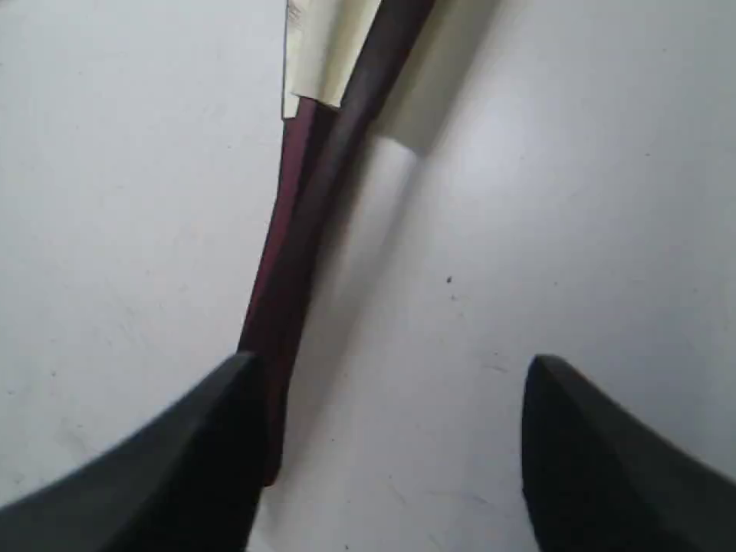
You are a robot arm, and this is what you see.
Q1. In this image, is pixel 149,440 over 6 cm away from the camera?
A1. yes

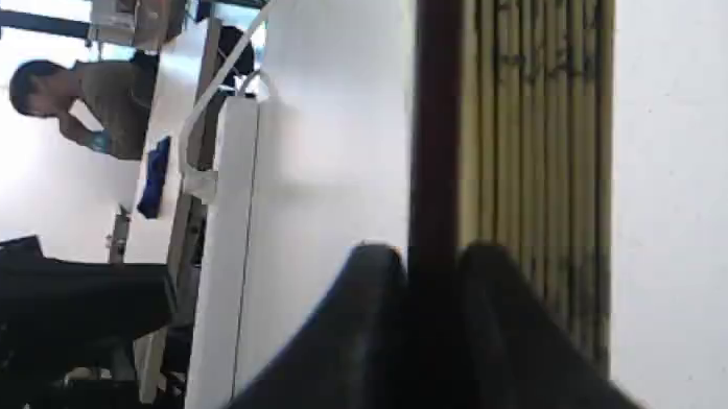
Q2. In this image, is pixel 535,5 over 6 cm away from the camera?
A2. yes

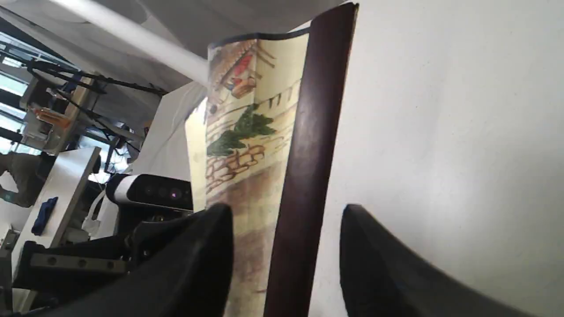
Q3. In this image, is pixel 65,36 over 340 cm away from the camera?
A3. no

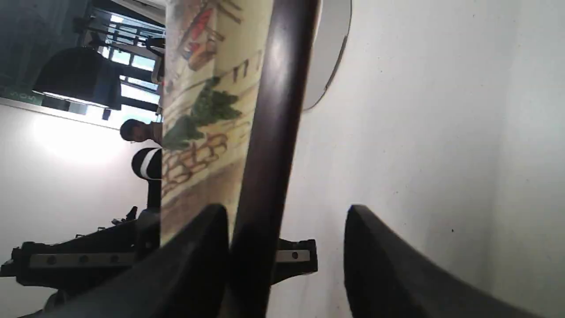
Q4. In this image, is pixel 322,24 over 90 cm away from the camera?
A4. no

